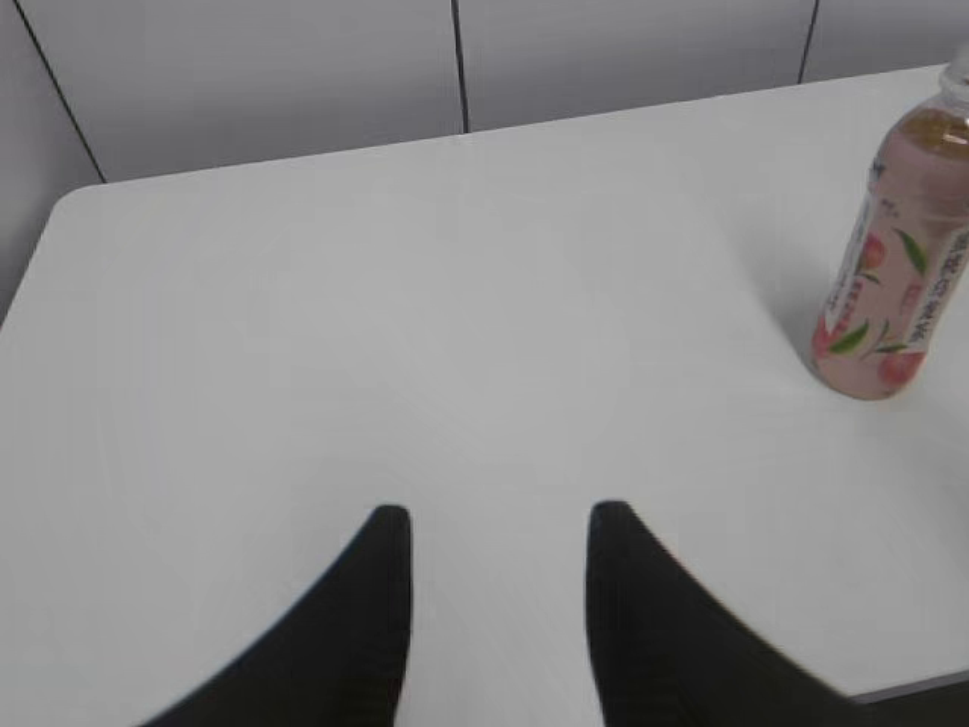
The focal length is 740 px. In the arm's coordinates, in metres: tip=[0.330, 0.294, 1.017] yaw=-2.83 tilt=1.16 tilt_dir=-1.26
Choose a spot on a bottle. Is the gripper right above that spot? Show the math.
Bottle: at (906, 256)
Going straight down, the gripper lands: below the picture
Gap right in the picture ~ 0.218 m
Gap up in the picture ~ 0.251 m
Picture right, in the arm's axes = (cos(yaw), sin(yaw)) = (cos(-2.83), sin(-2.83)) = (-0.952, -0.307)
Picture up, in the arm's axes = (-sin(yaw), cos(yaw)) = (0.307, -0.952)
Move = gap right * picture right + gap up * picture up = 0.218 * (-0.952, -0.307) + 0.251 * (0.307, -0.952) = (-0.130, -0.306) m
Target = tip + move = (0.330, 0.294) + (-0.130, -0.306) = (0.200, -0.012) m
Length of the move = sqrt((-0.130)**2 + (-0.306)**2) = 0.332 m
Lined up (within 0.02 m)? 0.332 >= 0.02, so no
